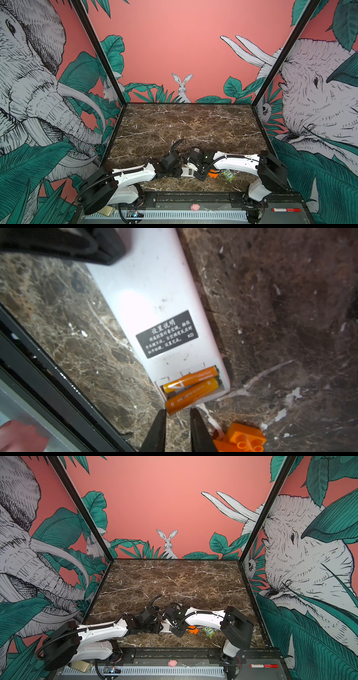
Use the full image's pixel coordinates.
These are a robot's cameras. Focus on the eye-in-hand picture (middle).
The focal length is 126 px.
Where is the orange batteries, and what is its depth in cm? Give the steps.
Location: (190, 380)
Edges: (163, 389), (216, 370)
Size in the image = √((216 − 163)² + (389 − 370)²) = 56 px
Physical size ≈ 4.1 cm
Depth = focal length × physical size ÷ size in the image = 126 × 4.1 ÷ 56 = 9.2 cm
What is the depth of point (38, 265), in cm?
8.6
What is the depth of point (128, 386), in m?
0.12
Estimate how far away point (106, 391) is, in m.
0.12
